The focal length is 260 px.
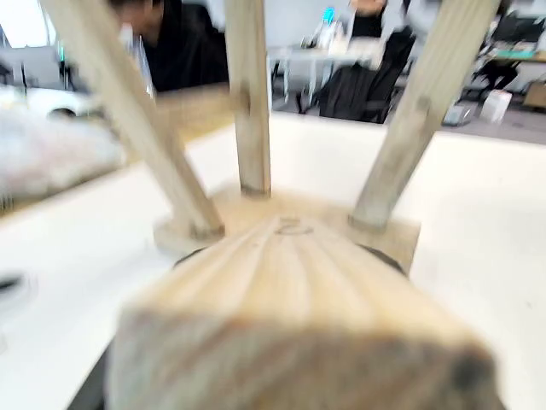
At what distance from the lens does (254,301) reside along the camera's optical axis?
0.198 ft

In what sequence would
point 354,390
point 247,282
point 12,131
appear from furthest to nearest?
point 12,131
point 247,282
point 354,390

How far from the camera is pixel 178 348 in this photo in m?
0.051

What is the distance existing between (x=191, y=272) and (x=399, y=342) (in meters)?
0.052

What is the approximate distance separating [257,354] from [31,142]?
495 mm

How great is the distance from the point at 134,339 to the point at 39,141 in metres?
0.473

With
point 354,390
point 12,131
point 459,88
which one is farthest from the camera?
point 12,131

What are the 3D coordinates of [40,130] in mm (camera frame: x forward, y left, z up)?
(375, 351, 137)

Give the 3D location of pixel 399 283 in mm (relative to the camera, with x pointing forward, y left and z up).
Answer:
(68, -31, -16)

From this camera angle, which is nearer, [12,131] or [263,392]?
[263,392]

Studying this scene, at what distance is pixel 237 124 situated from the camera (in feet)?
0.885

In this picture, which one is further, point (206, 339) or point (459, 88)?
point (459, 88)

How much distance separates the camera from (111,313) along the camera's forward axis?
0.213 m

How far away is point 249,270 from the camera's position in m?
0.073

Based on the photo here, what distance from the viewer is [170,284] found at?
0.065 metres

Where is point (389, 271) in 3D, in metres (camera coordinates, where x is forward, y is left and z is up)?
(0.074, -0.031, -0.013)

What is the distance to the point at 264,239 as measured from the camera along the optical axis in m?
0.092

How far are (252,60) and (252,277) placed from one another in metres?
0.228

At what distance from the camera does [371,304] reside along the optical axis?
58 millimetres

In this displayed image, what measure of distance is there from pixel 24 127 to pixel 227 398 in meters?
0.510

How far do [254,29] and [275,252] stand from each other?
8.74 inches

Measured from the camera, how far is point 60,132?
0.392 meters
